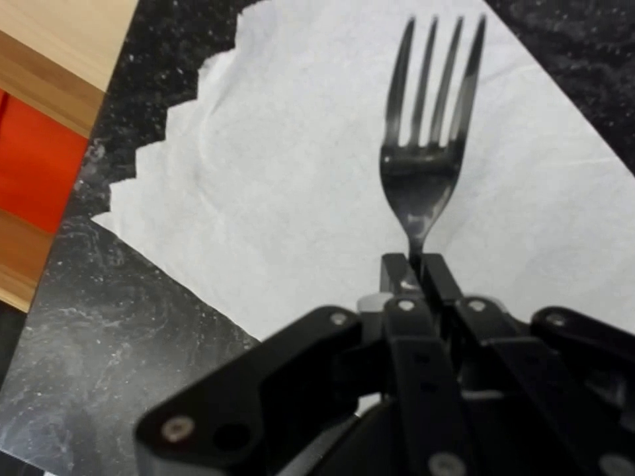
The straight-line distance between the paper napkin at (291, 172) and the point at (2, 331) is one hundred seventy-eight centimetres.
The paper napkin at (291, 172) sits twenty-two centimetres from the camera.
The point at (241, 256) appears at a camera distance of twenty-five centimetres.
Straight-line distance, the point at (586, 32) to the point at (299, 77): eleven centimetres.
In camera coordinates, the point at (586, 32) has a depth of eighteen centimetres.
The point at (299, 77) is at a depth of twenty centimetres.
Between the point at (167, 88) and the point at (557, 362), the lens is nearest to the point at (557, 362).
